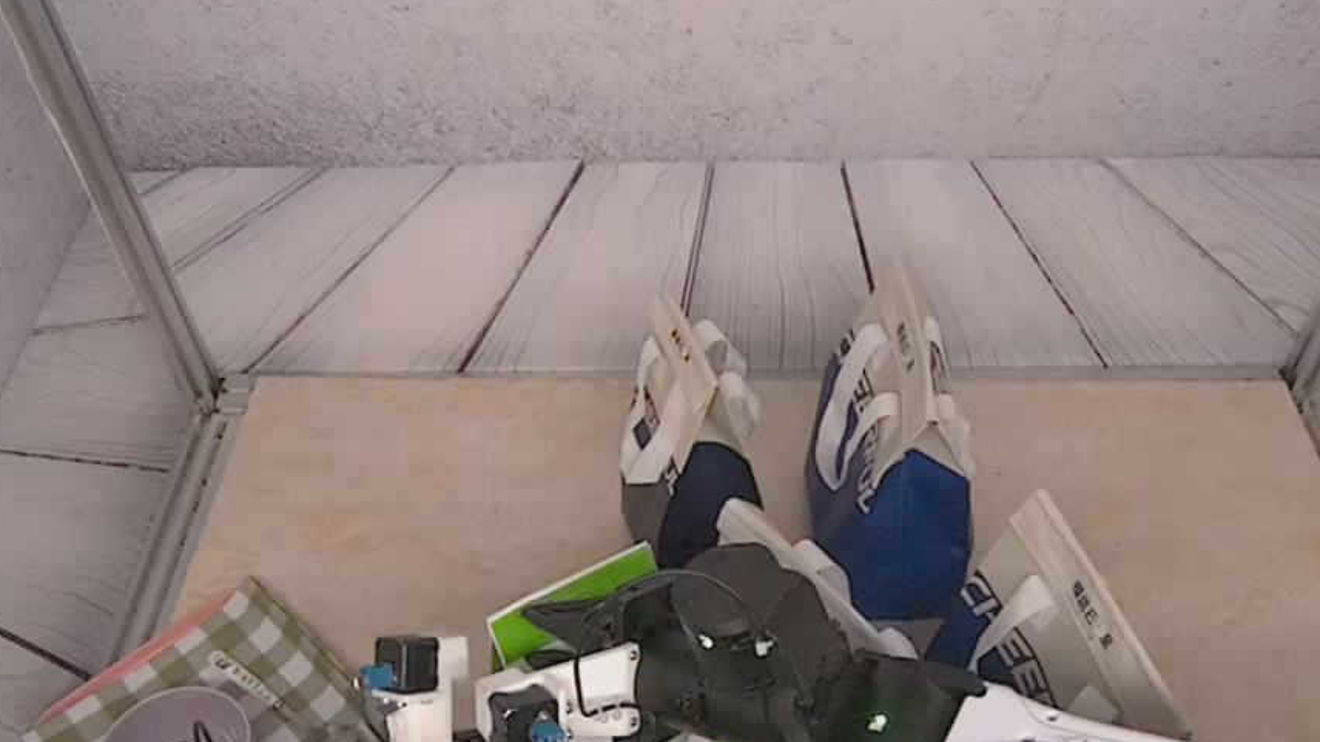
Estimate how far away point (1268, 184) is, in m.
1.098
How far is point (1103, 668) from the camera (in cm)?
73.3
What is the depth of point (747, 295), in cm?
119.8
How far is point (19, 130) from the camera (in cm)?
96.0
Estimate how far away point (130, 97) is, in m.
1.022
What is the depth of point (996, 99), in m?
1.034
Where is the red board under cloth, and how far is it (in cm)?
(239, 590), 105.3 cm
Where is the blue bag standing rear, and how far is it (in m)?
(892, 506), 0.947 m
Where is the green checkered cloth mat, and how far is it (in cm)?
(238, 645), 102.3 cm
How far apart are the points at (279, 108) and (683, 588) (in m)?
0.690
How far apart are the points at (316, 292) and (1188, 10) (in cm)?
85.3
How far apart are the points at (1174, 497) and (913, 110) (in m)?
0.461
